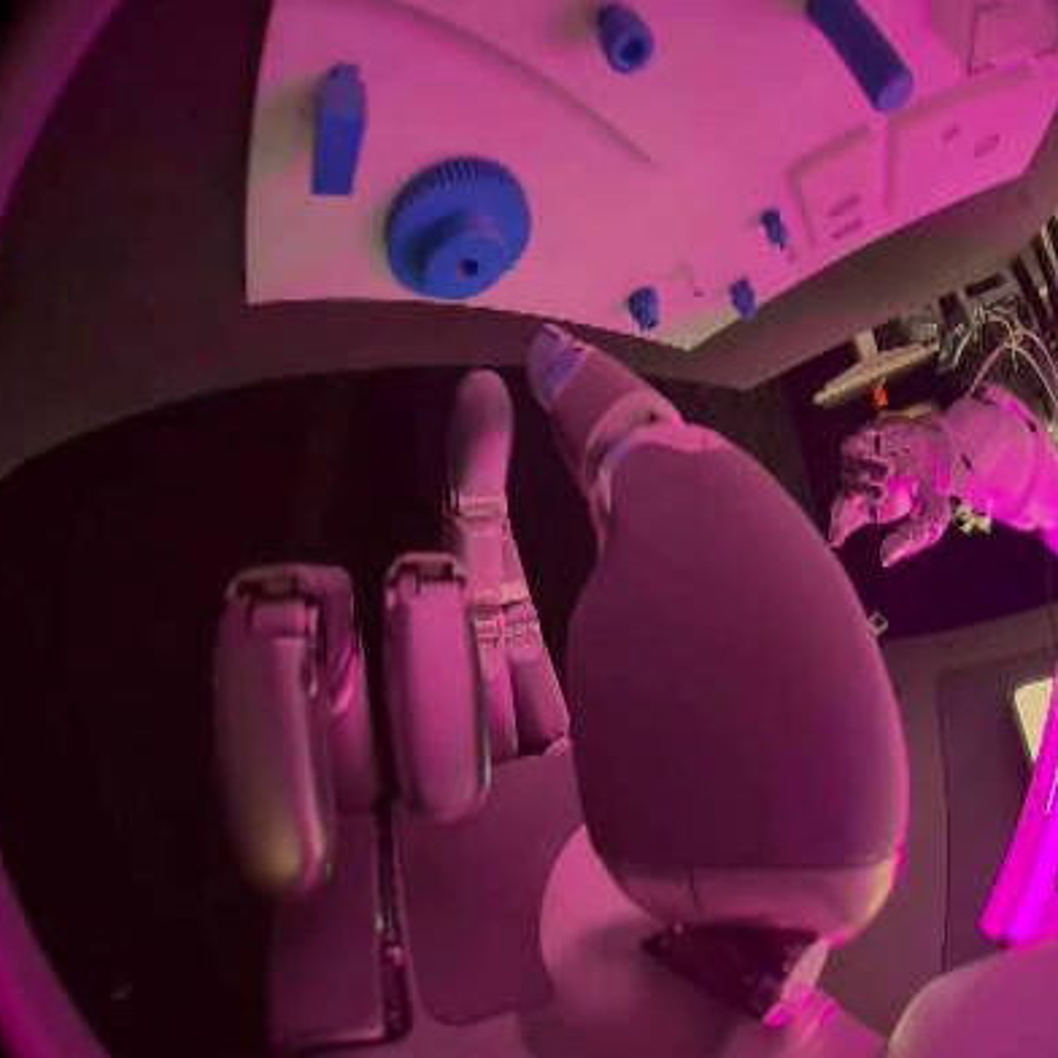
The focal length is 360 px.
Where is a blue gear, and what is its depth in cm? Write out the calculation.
Position in the image: (454, 230)
Endpoints: (456, 160), (456, 298)
Size in the image = 298 - 160 = 138 px
True size ≈ 4.7 cm
Distance = focal length * true size / size in the image = 360 * 4.7 / 138 = 12.3 cm
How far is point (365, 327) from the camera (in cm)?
17.1
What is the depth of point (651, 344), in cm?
33.8
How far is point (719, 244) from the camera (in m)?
0.201
